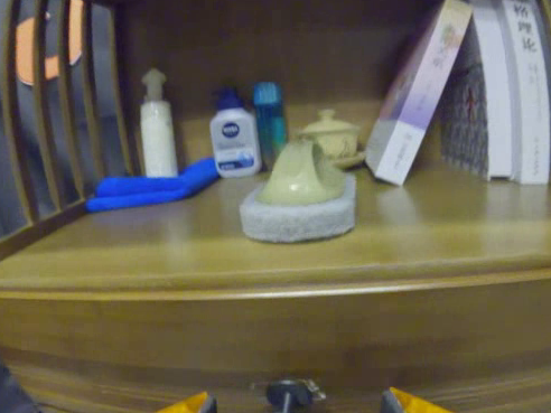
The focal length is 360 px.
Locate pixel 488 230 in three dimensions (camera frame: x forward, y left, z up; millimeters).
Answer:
(195, -131, -12)

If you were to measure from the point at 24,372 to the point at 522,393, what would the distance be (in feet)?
1.26

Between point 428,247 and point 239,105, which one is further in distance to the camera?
point 239,105

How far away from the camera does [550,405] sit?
0.16 metres

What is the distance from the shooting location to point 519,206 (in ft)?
0.77

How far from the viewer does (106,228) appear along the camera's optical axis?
310 millimetres

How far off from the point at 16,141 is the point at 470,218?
16.22 inches

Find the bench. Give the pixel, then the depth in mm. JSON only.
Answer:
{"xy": [469, 241], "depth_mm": 181}

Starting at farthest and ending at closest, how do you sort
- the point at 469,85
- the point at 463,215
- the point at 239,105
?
the point at 239,105 > the point at 469,85 > the point at 463,215

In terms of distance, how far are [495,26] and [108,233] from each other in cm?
44.1

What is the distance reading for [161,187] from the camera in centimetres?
39.1

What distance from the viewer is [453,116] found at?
407mm

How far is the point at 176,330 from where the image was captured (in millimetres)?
177

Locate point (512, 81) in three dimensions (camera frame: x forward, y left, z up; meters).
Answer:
(0.283, -0.230, 0.157)

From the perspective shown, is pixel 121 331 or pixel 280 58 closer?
pixel 121 331

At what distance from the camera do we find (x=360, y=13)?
435 mm

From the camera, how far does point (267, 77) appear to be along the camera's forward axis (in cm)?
48.4

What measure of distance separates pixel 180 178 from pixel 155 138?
12.2 centimetres
